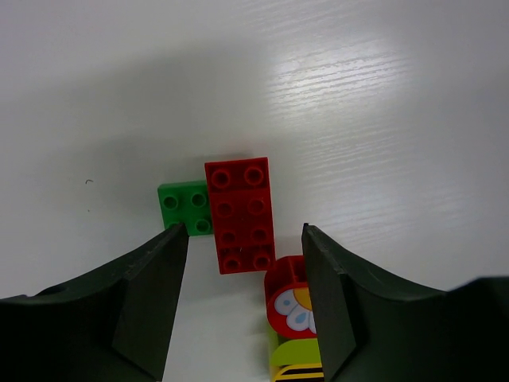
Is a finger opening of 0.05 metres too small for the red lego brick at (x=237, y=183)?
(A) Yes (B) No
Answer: B
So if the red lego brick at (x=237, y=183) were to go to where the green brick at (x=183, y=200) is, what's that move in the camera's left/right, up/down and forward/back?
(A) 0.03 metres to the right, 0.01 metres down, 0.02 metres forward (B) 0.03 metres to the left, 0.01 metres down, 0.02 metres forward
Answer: B
